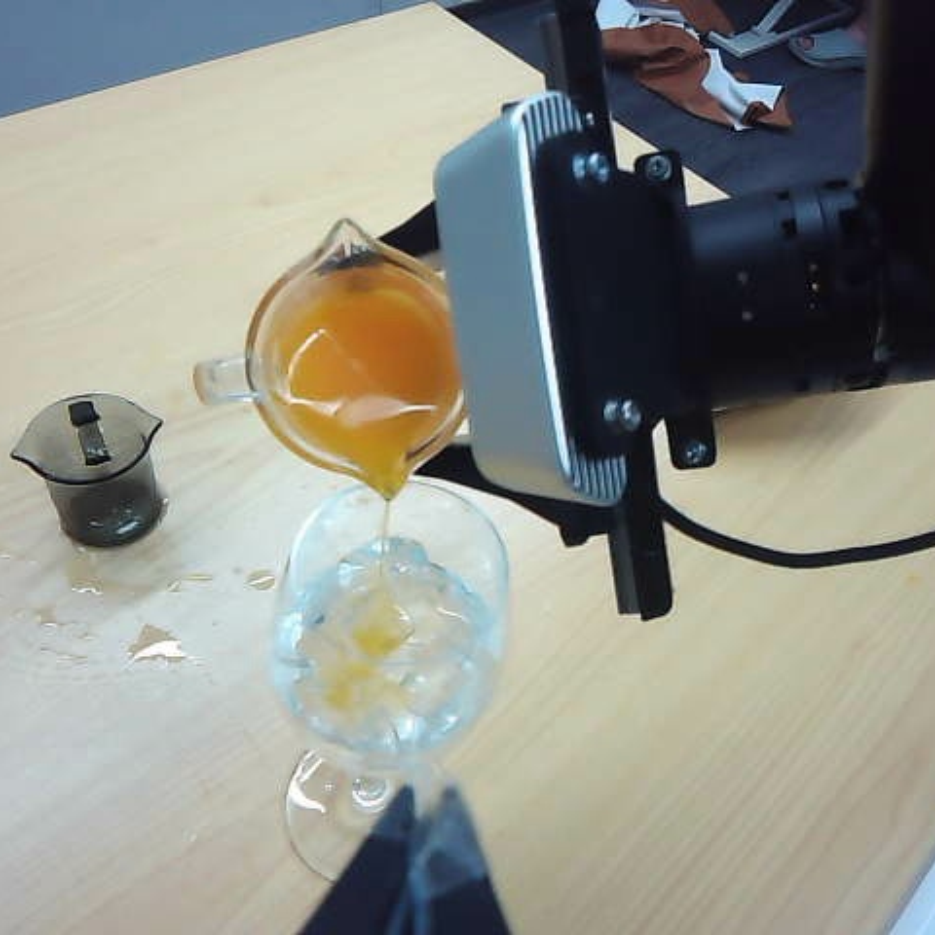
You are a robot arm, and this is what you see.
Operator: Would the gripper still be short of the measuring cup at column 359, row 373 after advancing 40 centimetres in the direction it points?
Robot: No.
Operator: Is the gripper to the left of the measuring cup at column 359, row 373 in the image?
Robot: No.
